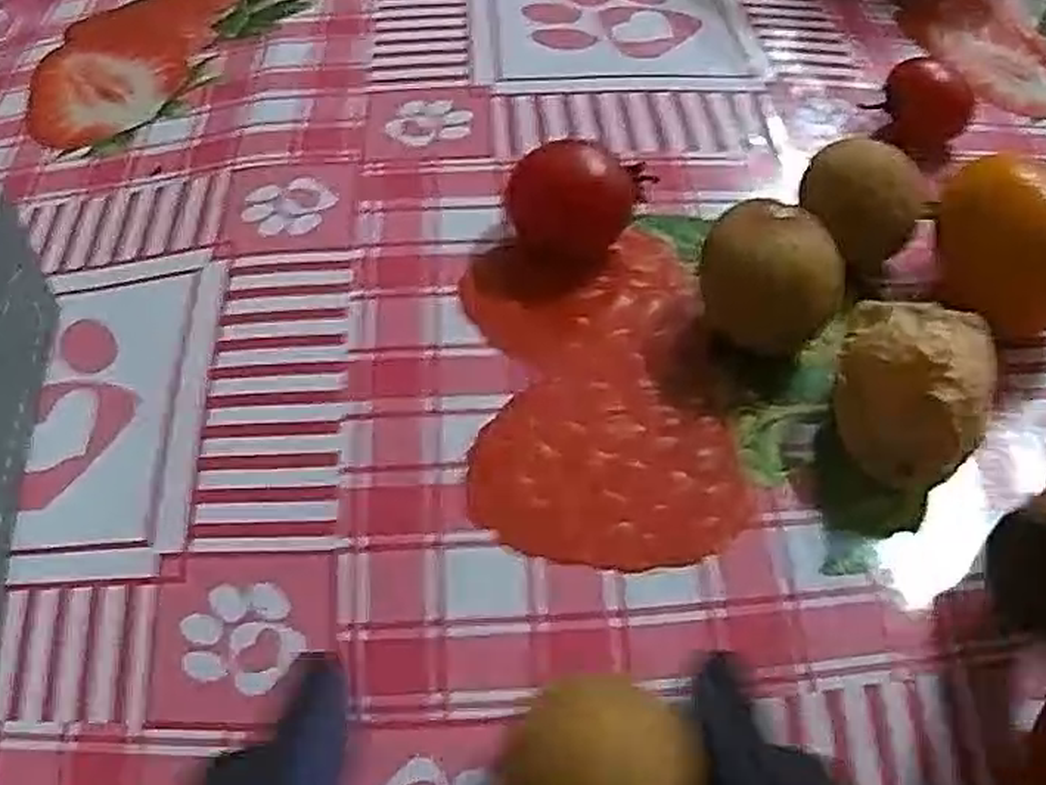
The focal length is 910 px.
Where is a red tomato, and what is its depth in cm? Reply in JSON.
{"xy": [574, 194], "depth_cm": 15.8}
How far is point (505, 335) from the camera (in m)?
0.160
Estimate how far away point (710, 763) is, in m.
0.102
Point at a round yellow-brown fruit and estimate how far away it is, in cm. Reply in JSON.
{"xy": [607, 773], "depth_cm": 9.6}
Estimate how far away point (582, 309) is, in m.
0.163
